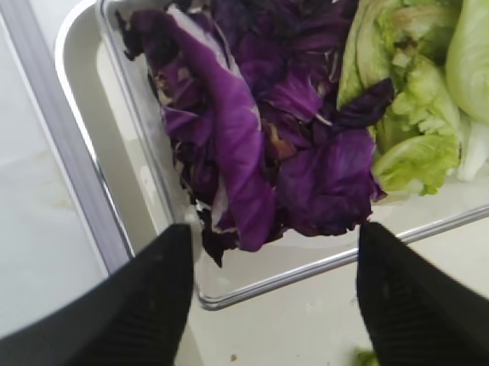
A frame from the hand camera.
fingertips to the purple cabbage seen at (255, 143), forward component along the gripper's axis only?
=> 6.4 cm
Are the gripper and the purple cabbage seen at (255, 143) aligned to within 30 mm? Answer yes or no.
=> Yes
